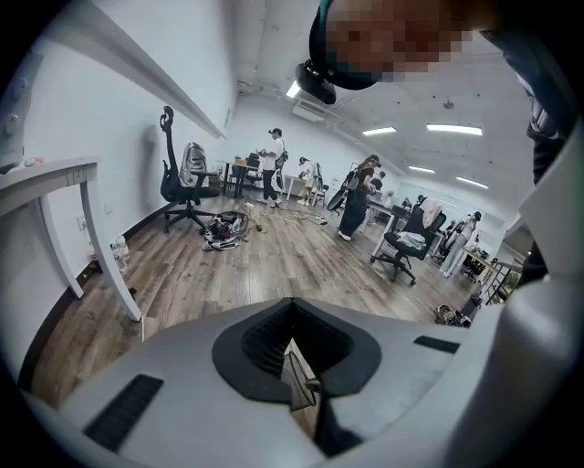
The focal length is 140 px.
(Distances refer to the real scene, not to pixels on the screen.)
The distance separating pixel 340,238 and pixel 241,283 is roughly 6 ft.
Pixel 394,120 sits 10 ft from the camera.
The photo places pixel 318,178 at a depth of 13 ft.
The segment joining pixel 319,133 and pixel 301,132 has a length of 2 ft.
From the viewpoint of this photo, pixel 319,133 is 14 ft away.
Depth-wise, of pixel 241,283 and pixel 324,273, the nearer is pixel 241,283.
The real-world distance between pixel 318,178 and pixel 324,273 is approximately 11 ft.
